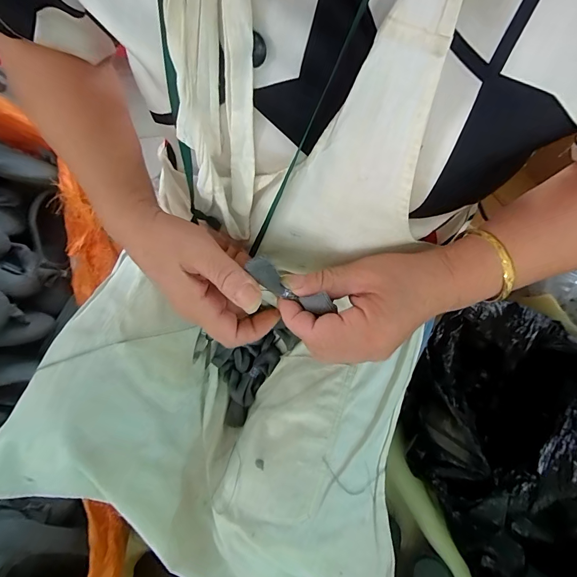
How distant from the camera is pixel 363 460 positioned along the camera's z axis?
0.332 metres

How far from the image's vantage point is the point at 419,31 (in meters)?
0.136

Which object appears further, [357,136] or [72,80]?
[72,80]

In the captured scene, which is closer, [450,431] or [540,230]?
[540,230]

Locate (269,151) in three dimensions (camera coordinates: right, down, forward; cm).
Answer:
(-1.2, -8.4, 21.5)

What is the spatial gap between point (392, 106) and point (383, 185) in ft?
0.133

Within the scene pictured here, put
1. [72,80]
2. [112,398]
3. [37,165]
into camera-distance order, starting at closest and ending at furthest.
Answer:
[72,80]
[112,398]
[37,165]

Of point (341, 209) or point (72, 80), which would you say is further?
point (72, 80)

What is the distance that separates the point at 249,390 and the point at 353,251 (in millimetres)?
214

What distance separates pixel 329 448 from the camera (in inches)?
12.64

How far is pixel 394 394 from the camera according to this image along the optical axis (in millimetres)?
352

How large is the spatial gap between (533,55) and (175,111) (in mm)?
180

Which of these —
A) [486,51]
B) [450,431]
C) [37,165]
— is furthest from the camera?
[37,165]

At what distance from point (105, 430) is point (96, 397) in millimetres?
30

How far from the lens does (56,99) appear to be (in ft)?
0.856

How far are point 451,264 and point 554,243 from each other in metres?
0.074

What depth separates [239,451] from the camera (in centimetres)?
34.4

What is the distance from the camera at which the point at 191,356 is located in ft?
1.211

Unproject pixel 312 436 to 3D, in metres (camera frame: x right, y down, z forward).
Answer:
(0.022, 0.138, 0.326)

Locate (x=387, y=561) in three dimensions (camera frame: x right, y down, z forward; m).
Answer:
(0.090, 0.246, 0.315)

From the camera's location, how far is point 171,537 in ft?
1.124

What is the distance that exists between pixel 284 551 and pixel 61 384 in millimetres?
239

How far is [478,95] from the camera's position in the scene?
15.9 cm
